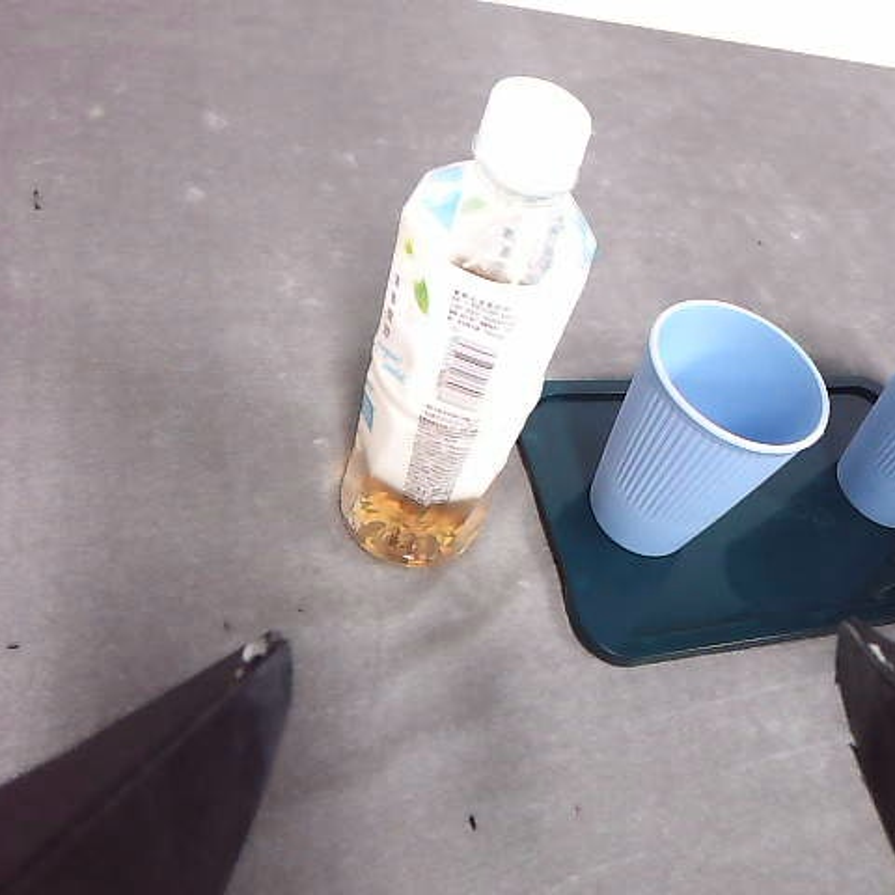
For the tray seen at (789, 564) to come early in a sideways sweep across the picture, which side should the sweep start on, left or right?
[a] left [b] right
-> b
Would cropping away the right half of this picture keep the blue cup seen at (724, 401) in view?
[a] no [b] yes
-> a
